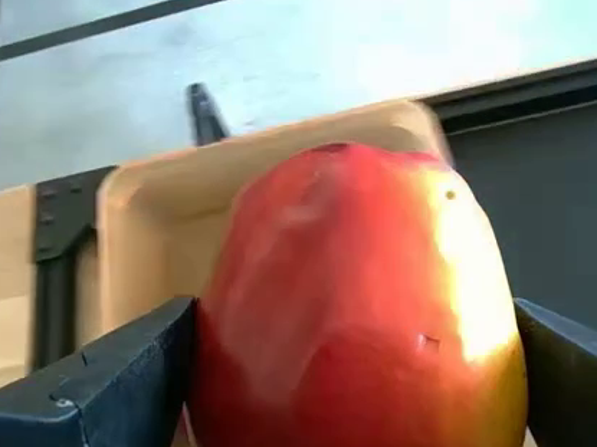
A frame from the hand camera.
Prompt: Estimate depth: the spot at pixel column 92, row 12.
Response: ~154.7 centimeters

Prompt: need distance the spot at pixel column 450, row 112 to the spot at pixel column 545, row 314
Response: ~26.6 centimeters

Prompt: Which is more close to camera, the spot at pixel column 409, row 339 or the spot at pixel column 450, row 112?
Response: The spot at pixel column 409, row 339

Prompt: How far is the spot at pixel column 200, row 155 from where the picture was taken?
Response: ~28.8 centimeters

